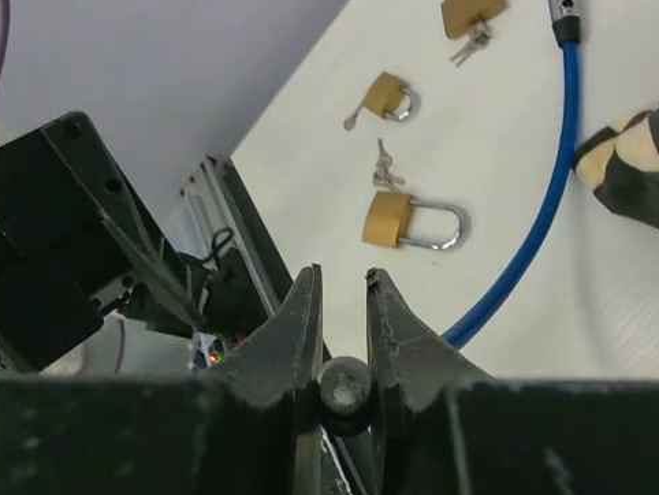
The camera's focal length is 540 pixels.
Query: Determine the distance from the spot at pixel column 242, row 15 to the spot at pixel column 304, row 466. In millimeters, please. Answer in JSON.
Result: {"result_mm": 771}
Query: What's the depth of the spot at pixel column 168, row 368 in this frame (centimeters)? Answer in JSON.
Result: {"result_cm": 76.9}
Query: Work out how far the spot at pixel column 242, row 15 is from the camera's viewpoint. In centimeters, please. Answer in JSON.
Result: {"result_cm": 74.5}
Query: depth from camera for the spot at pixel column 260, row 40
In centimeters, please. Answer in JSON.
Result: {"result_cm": 77.8}
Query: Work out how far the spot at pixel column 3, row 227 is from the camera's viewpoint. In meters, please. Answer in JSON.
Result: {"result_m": 0.253}
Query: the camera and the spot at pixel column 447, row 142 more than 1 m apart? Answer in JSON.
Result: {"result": false}
